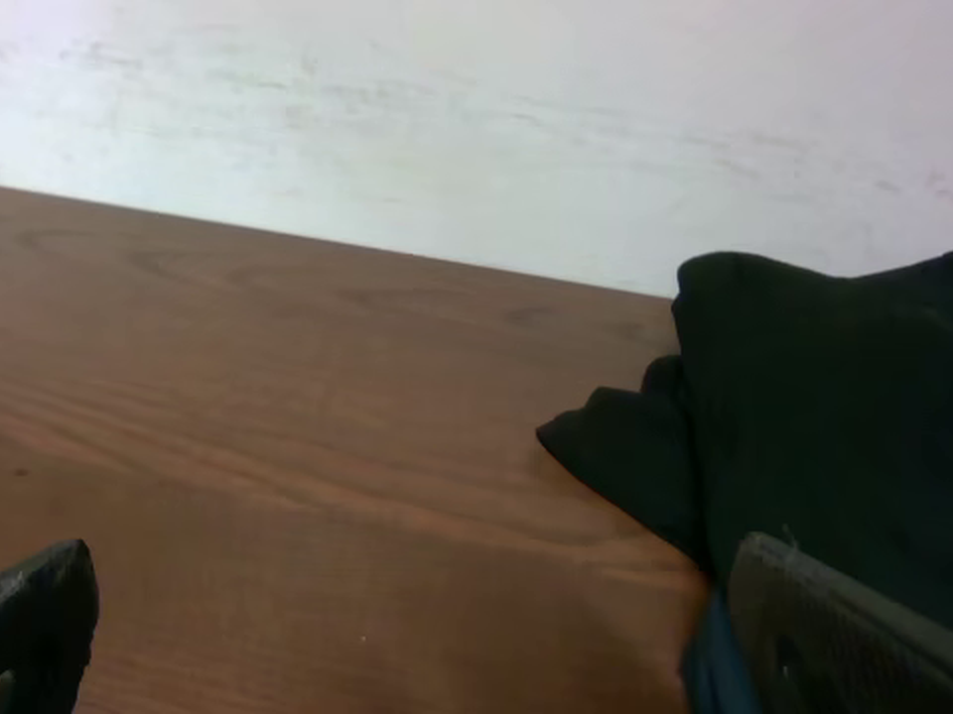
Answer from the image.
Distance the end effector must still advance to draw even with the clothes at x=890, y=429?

9.3 inches

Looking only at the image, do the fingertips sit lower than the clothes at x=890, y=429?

yes

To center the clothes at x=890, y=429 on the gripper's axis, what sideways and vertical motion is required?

right by 10.5 inches and down by 4.5 inches

